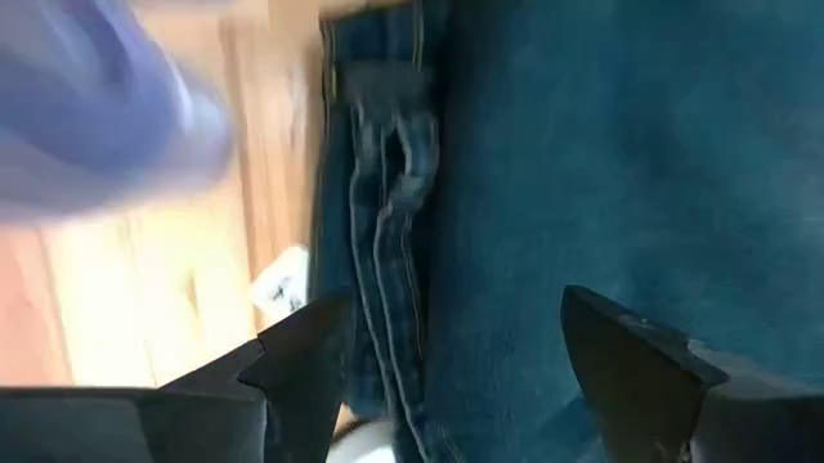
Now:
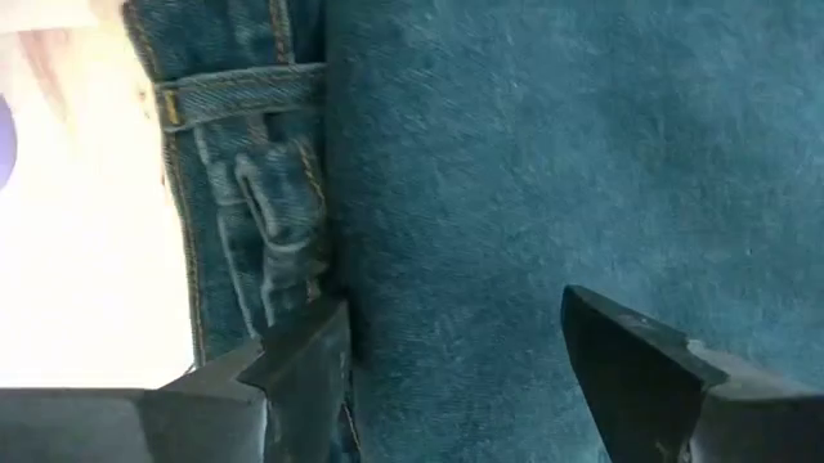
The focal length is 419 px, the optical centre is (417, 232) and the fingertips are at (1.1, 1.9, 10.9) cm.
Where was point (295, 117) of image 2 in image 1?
[420, 103]
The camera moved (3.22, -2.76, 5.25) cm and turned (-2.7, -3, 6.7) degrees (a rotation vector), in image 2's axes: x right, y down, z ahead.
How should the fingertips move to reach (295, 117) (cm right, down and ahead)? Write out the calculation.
Match in image 1: (420, 103)
Lens distortion: small
With the camera's turn undone = (420, 103) rotated by (2.7, 3, -6.7) degrees = (426, 80)
Parallax in x = 426 - 295 = 131 px
Pixels from centre = 426 - 417 = 9 px
Depth = (focal length * move right - pixels from centre * move ahead) / parallax = (419 * 3.22 - 9 * 5.25) / 131 = (1349.18 - 47.25) / 131 = 1301.93 / 131 = 9.9 cm
Right of the camera = (x - centre x) * depth / focal length = (295 - 417) * 9.9 / 419 = -2.9 cm
Down from the camera = (y - centre y) * depth / focal length = (117 - 232) * 9.9 / 419 = -2.7 cm
From the fingertips = (right, down, depth) - fingertips = (-2.9, -2.7, 9.9) - (1.1, 1.9, 10.9) = (-4.0, -4.6, -1.0) cm
Between the fingers? no
